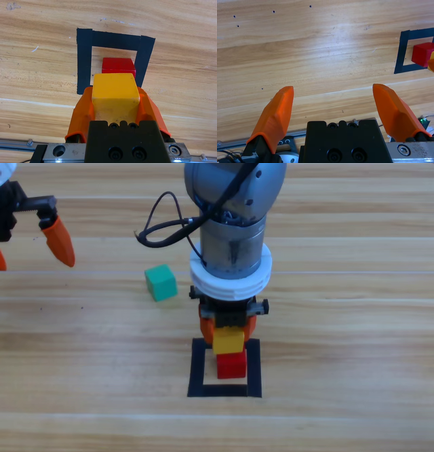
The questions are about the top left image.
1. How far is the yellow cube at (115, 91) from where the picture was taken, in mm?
123 mm from the camera.
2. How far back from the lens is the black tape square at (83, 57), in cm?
18.8 cm.
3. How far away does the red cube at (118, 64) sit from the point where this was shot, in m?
Its depth is about 0.167 m.
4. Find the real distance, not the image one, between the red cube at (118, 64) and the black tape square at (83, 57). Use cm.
About 5.4 cm apart.
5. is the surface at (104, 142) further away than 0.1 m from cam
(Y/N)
N
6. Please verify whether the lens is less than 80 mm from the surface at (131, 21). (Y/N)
N
